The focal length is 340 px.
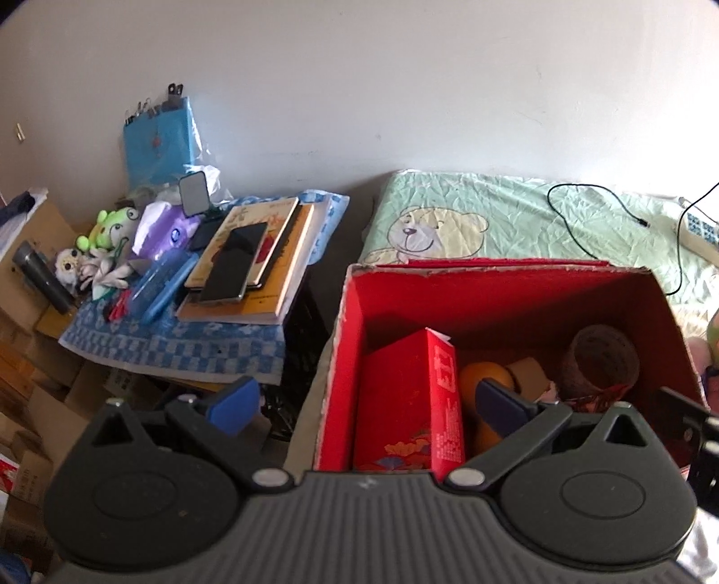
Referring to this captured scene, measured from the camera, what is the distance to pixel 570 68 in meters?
0.385

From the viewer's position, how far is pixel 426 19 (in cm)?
39.0

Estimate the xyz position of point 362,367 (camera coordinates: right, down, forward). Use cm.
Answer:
(-0.8, 6.5, 31.4)

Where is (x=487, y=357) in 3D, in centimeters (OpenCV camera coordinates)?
(12.3, 6.2, 33.6)

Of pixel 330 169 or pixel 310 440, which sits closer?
pixel 310 440

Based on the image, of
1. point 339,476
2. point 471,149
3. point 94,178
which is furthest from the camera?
point 94,178

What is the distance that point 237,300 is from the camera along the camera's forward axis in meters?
0.414

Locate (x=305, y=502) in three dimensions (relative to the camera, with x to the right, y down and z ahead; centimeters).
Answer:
(-1.2, 3.7, 5.2)

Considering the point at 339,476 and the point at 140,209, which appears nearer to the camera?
the point at 339,476

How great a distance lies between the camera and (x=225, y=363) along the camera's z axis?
394 mm

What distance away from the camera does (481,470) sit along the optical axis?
62 millimetres

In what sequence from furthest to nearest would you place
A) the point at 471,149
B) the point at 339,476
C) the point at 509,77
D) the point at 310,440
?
the point at 471,149
the point at 509,77
the point at 310,440
the point at 339,476

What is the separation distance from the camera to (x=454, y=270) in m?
0.262

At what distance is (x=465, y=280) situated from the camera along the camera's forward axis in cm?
27.0

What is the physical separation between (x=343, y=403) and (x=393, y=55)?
0.531 m

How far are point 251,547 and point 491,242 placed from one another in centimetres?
47.7

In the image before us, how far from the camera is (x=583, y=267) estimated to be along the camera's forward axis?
244mm

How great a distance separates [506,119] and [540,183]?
0.137 metres

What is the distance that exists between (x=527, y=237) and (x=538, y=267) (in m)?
0.238

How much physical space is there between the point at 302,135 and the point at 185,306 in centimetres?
39.2

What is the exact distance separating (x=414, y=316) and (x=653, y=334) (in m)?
0.236

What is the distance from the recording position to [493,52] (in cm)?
40.9

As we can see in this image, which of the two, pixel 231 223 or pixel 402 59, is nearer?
pixel 402 59
